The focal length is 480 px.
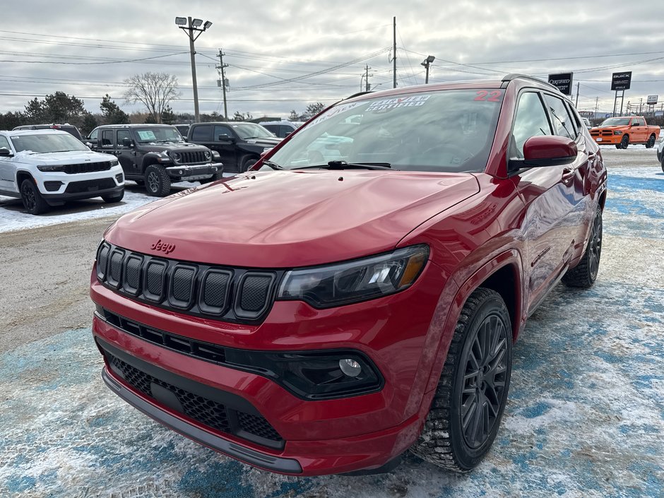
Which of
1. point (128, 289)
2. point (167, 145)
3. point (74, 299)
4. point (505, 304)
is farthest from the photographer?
point (167, 145)

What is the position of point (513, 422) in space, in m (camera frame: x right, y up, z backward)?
(0.94, -0.89, -2.48)

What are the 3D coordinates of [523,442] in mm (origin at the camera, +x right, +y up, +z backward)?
(928, -936, -2324)

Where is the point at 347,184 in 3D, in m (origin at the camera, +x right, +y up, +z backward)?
(0.07, 0.30, -2.22)

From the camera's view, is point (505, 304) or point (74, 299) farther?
point (74, 299)

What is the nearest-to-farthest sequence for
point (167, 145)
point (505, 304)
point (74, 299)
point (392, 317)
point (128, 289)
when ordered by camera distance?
point (392, 317) < point (128, 289) < point (505, 304) < point (74, 299) < point (167, 145)

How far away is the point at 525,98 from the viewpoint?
300 centimetres

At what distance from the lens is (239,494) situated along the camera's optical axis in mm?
2059

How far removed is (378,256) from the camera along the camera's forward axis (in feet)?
5.29

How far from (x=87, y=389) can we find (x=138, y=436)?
2.22 ft

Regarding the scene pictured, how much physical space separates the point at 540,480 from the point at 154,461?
5.74 ft

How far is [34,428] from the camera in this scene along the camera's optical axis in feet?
8.38

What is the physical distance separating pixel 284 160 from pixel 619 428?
2.44 metres

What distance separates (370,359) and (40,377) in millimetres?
2554

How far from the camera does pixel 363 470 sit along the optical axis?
1.67m

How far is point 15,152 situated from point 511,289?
1119 centimetres

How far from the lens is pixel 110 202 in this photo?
11.3 m

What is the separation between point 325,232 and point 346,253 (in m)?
0.13

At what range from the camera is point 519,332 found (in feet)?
8.32

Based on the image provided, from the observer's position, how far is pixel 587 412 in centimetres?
253

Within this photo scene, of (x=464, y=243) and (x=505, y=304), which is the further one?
(x=505, y=304)

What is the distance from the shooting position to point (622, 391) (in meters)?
2.72

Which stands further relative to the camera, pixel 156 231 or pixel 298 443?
pixel 156 231
